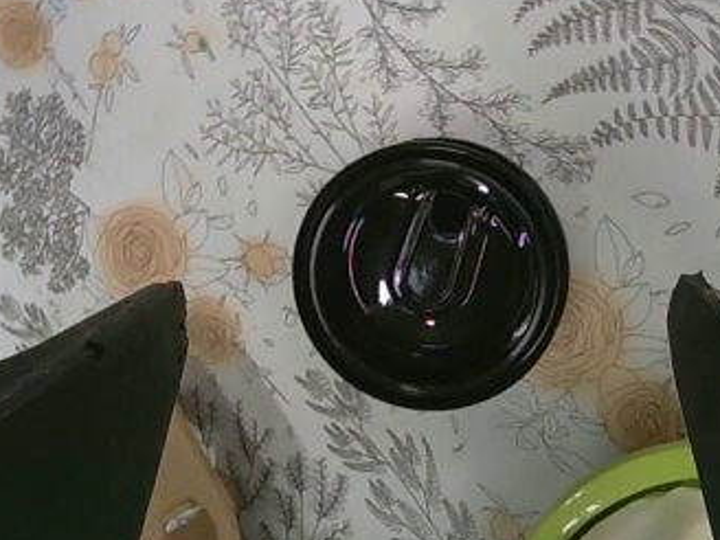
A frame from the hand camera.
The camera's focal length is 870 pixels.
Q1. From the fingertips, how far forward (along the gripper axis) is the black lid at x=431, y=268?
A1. around 90 millimetres

